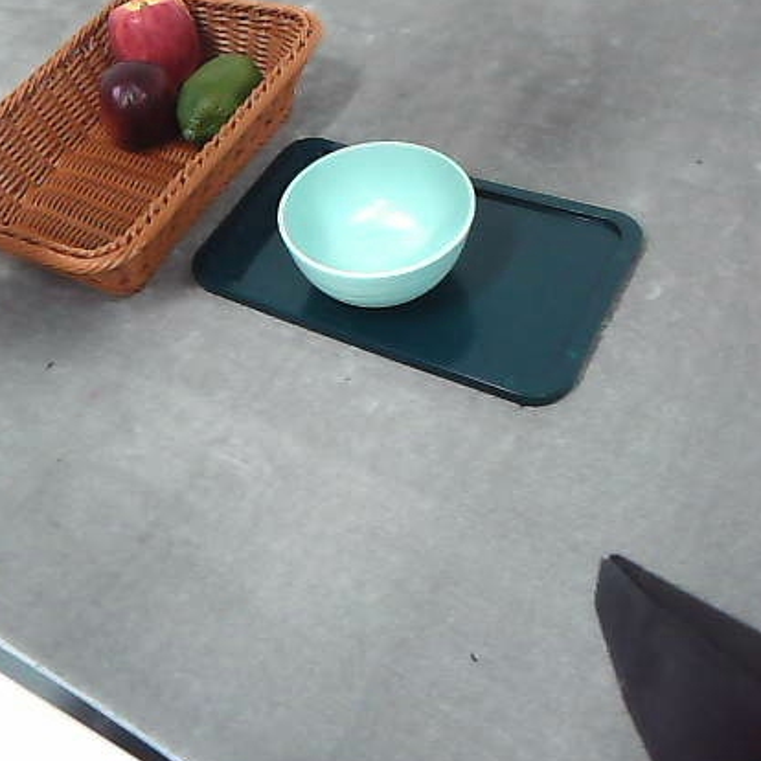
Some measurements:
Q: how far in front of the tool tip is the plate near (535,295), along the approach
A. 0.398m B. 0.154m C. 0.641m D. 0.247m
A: A.
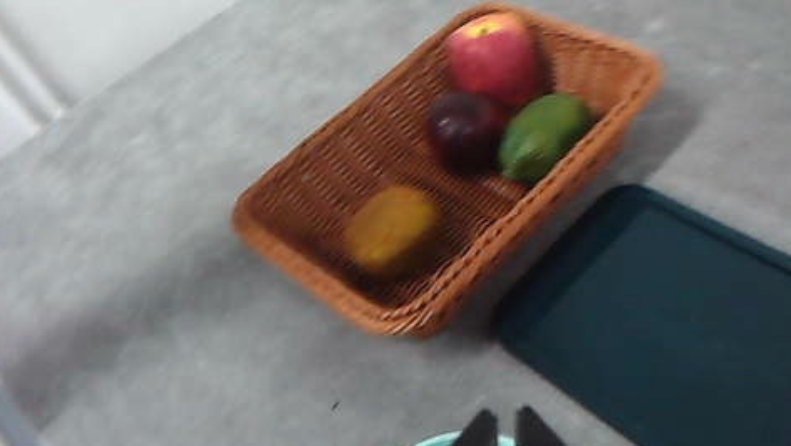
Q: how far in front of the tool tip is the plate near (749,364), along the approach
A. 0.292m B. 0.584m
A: A.
